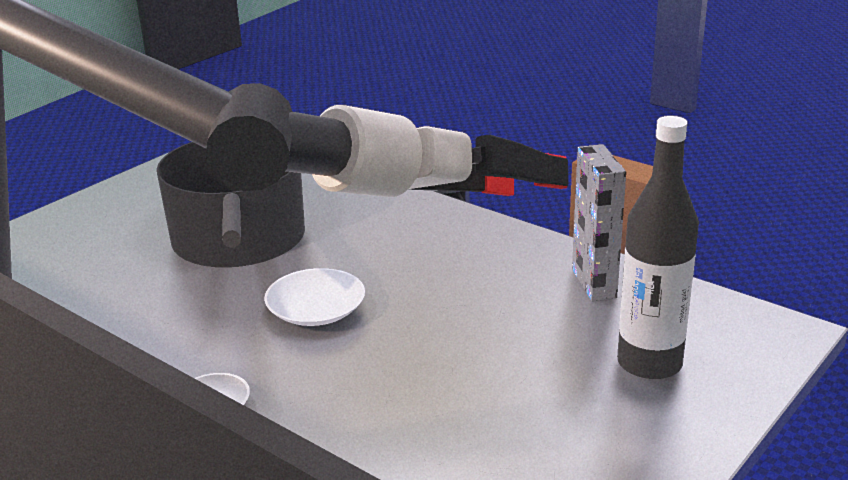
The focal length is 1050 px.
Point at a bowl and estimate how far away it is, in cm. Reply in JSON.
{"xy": [314, 296], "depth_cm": 136.6}
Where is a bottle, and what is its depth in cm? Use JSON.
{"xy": [659, 263], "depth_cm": 112.4}
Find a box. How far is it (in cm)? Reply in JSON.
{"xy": [598, 221], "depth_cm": 128.7}
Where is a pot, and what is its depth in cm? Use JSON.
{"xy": [202, 213], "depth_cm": 140.6}
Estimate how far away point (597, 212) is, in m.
1.28
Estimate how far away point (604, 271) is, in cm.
132.4
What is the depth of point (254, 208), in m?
1.41
